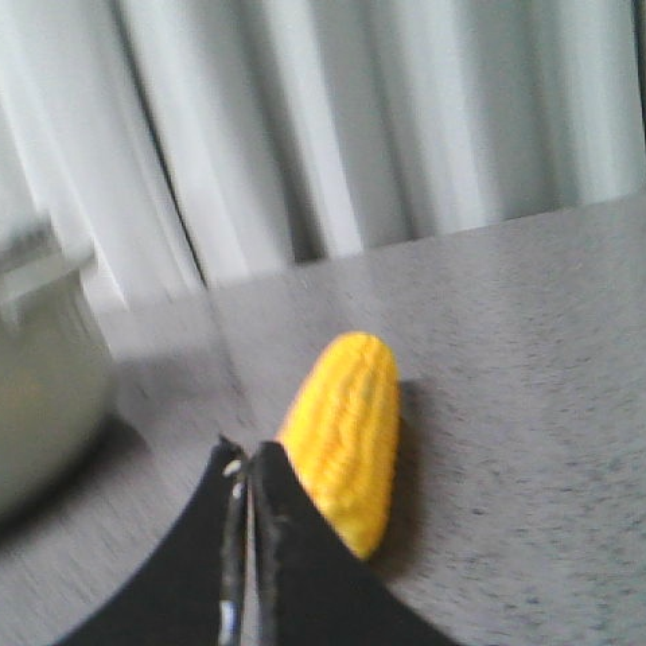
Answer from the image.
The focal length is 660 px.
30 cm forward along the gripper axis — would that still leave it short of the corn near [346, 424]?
no
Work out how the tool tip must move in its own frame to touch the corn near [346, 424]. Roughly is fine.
4 cm to the right, 7 cm down, 13 cm forward
